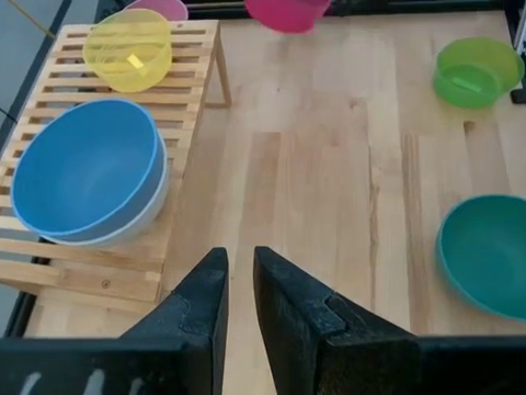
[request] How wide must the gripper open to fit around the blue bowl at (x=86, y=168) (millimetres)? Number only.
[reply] 146
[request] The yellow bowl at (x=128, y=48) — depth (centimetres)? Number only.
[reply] 49.7
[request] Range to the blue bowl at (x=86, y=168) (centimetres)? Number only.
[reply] 38.4
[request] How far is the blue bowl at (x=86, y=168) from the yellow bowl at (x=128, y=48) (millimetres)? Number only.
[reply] 212
